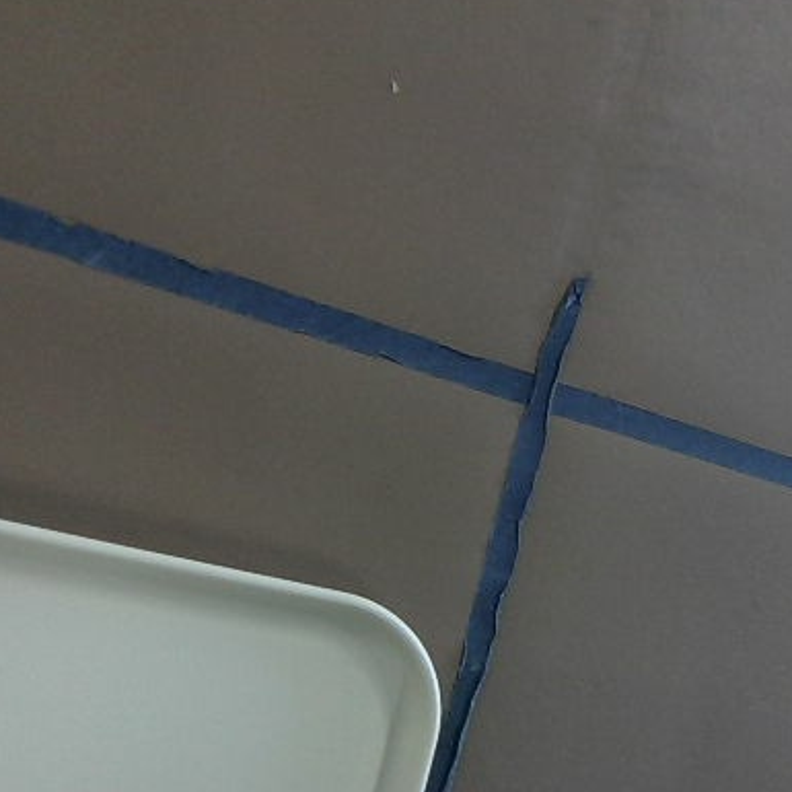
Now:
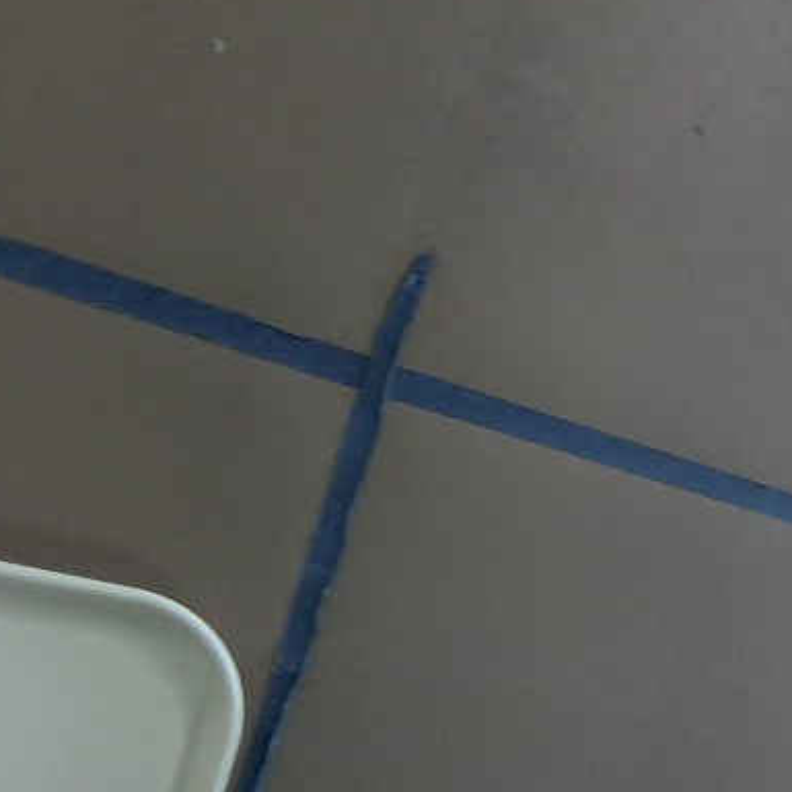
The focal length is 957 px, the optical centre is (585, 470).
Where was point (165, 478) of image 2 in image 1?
[358, 490]
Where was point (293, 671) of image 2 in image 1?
[477, 671]
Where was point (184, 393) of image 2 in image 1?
[373, 411]
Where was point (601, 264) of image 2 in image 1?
[739, 282]
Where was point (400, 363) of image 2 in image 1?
[561, 380]
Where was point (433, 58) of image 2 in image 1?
[585, 94]
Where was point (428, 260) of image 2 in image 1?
[584, 282]
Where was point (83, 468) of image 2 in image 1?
[287, 482]
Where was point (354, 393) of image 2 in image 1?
[522, 409]
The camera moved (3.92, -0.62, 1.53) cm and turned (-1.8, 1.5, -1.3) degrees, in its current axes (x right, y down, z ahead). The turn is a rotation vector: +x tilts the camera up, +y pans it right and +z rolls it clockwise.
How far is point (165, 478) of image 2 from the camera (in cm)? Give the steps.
Same point in image 1: (358, 490)
Lens distortion: small
Corrected for the turn = (358, 490) rotated by (1.8, -1.5, 1.3) degrees = (331, 454)
Disparity in x = 331 - 165 = 166 px
Pixels from centre = 331 - 585 = -254 px
Depth = (focal length * move right - pixels from centre * move ahead) / disparity = (957 * 3.92 - (-254) * 1.53) / 166 = (3751.44 - (-388.62)) / 166 = 4140.06 / 166 = 24.9 cm
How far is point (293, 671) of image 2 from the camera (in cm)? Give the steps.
Same point in image 1: (477, 671)
Lens distortion: small
Corrected for the turn = (477, 671) rotated by (1.8, -1.5, 1.3) degrees = (448, 638)
Disparity in x = 448 - 293 = 155 px
Pixels from centre = 448 - 585 = -137 px
Depth = (focal length * move right - pixels from centre * move ahead) / disparity = (957 * 3.92 - (-137) * 1.53) / 155 = (3751.44 - (-209.61)) / 155 = 3961.05 / 155 = 25.6 cm
